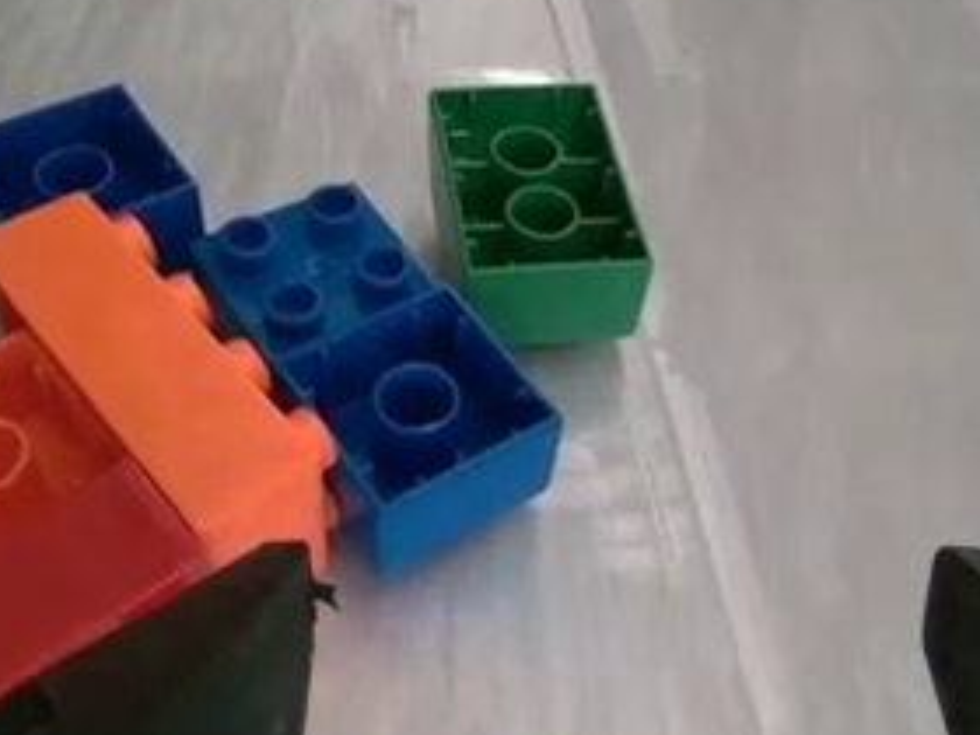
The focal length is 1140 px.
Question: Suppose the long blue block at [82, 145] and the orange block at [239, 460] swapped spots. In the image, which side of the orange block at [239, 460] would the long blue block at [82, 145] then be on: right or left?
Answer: Right

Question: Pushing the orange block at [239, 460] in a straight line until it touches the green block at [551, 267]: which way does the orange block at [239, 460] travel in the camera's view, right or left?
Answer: Right

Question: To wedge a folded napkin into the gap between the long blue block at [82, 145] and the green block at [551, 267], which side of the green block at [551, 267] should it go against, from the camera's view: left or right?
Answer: Left

